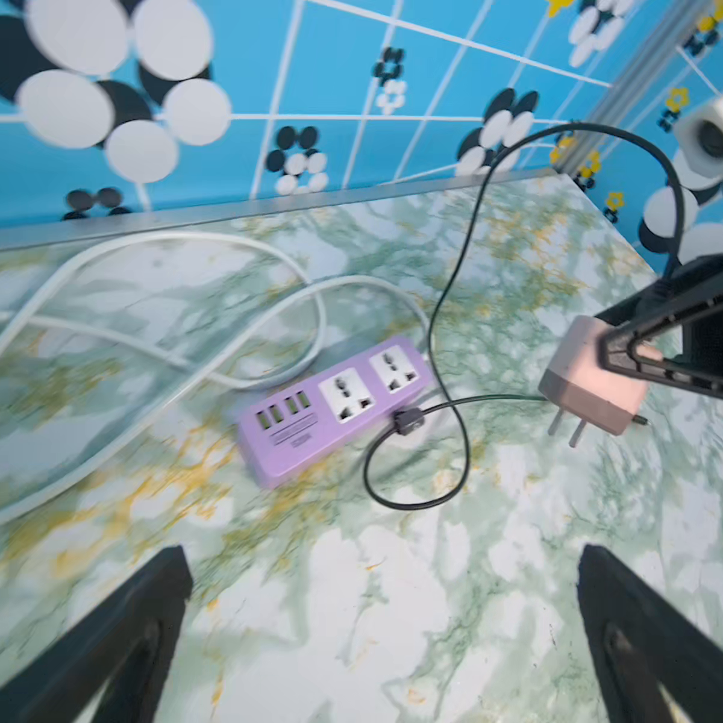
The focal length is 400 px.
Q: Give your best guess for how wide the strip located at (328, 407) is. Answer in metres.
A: 0.054 m
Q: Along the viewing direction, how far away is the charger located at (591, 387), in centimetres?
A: 20.2 cm
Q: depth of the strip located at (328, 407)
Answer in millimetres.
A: 309 mm
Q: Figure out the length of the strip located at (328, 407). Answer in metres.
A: 0.168 m
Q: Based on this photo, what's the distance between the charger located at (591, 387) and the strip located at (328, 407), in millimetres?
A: 181 mm
